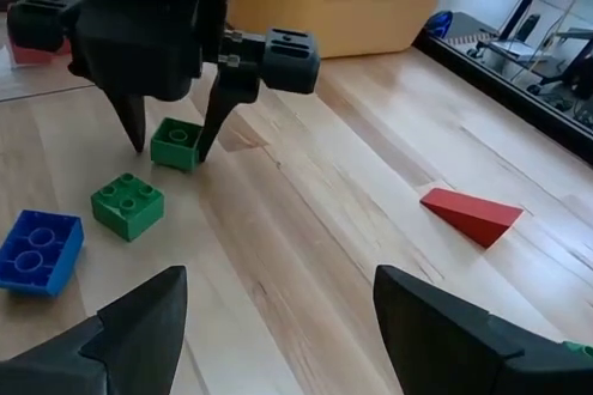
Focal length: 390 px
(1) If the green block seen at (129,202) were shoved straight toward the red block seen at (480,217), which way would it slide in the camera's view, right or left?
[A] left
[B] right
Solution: [B]
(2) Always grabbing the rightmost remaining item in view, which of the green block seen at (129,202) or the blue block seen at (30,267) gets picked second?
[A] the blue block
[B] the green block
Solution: [A]
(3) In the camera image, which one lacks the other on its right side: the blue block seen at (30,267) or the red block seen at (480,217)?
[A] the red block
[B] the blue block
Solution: [A]
